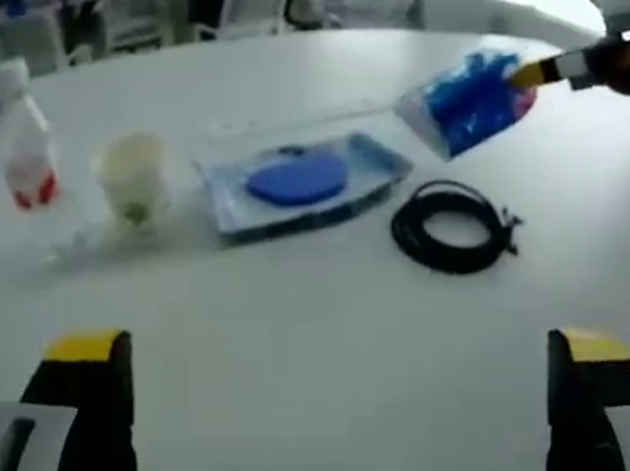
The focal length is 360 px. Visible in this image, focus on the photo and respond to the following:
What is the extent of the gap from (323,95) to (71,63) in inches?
76.56

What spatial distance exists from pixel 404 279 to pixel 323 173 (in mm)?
145

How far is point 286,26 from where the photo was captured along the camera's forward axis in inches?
85.11

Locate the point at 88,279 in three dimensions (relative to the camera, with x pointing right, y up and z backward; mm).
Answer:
(-189, -43, -256)

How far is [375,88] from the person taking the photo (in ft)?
1.960

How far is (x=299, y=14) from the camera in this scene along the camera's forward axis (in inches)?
101.30

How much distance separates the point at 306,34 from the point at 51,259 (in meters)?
0.935

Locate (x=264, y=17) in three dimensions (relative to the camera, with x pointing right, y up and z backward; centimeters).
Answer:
(-33.2, 131.9, -189.0)

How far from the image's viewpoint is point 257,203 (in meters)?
0.332

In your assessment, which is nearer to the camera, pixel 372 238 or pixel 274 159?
pixel 372 238

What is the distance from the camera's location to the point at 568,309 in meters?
0.247

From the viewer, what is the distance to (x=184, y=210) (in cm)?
32.9

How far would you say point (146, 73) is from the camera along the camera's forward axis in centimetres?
64.8

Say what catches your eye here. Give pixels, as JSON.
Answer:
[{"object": "black cable", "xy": [455, 232]}]

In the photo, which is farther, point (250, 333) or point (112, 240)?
point (112, 240)

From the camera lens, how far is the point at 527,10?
1.738 meters

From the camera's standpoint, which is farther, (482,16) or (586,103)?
(482,16)

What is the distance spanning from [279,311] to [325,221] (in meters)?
0.105
